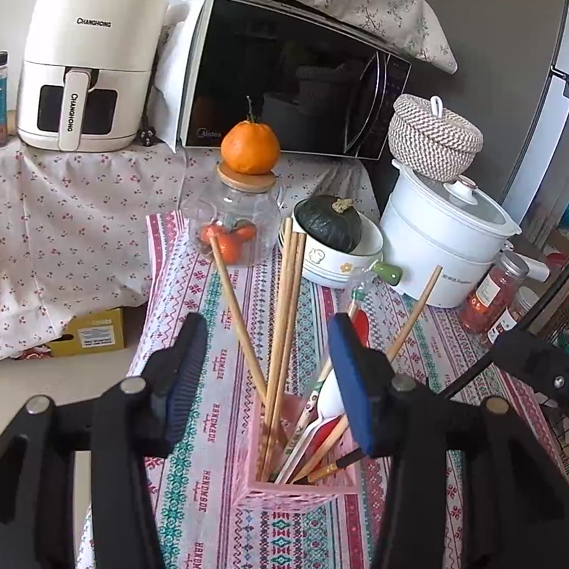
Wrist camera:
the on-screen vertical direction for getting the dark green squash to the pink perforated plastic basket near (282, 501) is down
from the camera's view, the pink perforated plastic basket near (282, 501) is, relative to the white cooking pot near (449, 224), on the left.
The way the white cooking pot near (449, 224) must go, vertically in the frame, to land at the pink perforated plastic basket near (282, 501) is down.
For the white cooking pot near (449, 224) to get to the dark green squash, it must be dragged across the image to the left.
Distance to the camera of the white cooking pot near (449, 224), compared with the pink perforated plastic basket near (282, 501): farther.
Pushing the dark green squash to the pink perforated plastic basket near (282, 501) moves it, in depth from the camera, closer
